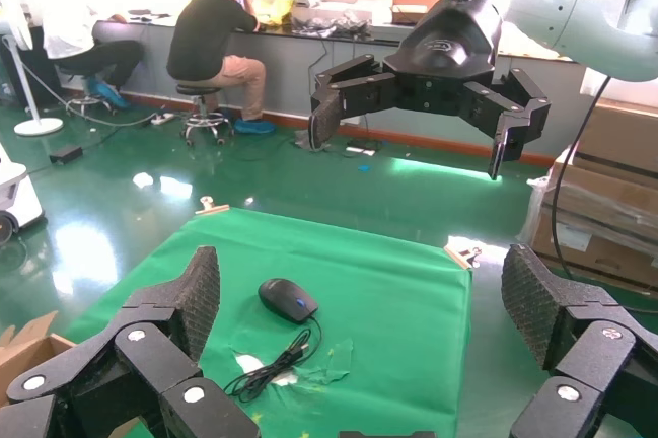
> Please, the length of the black mouse at (287, 300)?
0.093 m.
> How wide does the hand have to open to take the black mouse at (287, 300)?
0.055 m.
> the depth at the black mouse at (287, 300)?
0.703 m.
